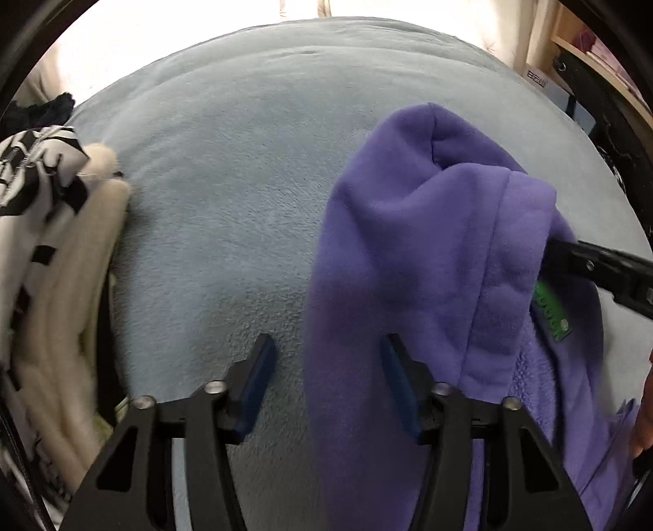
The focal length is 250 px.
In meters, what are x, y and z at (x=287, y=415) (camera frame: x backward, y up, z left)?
(-0.111, -0.068, 0.019)

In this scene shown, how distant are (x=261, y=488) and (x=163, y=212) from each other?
0.630ft

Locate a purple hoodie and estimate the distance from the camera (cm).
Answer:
[429, 245], 10.1 cm

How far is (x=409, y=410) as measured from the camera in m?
0.072

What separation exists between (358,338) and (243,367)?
0.173 feet

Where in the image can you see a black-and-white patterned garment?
(37, 184)

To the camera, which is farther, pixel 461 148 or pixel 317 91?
pixel 317 91

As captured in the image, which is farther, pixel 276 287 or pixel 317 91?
pixel 317 91

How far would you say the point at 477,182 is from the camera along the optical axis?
0.091 metres

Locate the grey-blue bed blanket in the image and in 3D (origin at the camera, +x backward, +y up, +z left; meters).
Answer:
(245, 163), at (-0.169, 0.085, 0.060)

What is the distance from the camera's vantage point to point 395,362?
9.3cm

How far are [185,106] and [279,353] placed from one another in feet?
0.953

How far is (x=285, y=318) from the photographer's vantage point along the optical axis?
12.9 centimetres

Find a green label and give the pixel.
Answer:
(551, 311)

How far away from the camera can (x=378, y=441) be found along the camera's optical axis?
103 millimetres

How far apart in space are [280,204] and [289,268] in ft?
0.147

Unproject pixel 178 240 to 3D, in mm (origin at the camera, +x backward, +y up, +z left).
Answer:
(-147, 25, 99)

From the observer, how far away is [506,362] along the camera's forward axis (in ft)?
0.286

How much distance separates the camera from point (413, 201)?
0.104 m

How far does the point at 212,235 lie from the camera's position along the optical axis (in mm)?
147
